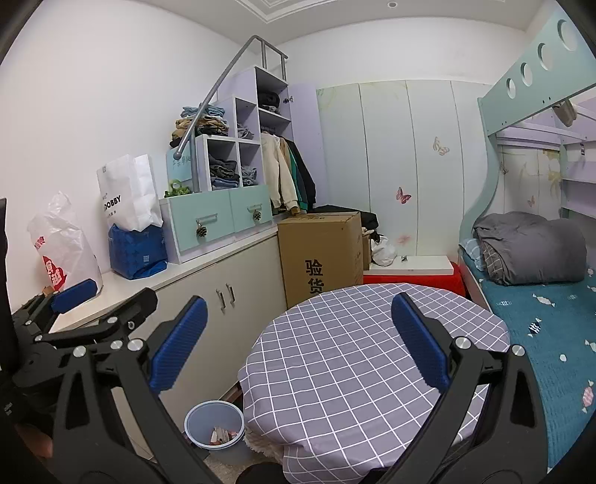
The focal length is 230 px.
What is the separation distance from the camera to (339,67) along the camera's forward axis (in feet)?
5.35

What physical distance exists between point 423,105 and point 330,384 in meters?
1.91

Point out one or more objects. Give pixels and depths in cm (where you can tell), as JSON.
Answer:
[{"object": "bin", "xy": [215, 424]}, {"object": "checked tablecloth", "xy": [354, 354], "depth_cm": 39.8}, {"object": "bunk bed", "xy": [540, 298]}]

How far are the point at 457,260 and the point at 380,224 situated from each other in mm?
749

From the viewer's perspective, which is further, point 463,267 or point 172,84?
point 463,267

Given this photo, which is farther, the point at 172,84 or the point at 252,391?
the point at 172,84

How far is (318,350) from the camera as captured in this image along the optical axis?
1.403 feet

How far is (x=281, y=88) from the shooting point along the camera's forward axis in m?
1.75

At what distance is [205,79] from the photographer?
4.387 feet

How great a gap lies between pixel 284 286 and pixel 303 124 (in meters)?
1.31

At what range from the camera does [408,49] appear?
133.4 centimetres

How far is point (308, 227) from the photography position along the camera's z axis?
50.40 inches

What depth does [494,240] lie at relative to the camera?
103.7cm

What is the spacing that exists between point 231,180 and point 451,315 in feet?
3.84

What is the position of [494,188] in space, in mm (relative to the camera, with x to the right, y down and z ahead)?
(1537, -320, 1294)

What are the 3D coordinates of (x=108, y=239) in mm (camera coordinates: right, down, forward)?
(-837, 42, 755)

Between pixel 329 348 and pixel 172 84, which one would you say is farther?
pixel 172 84

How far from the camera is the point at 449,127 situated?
1.38 metres
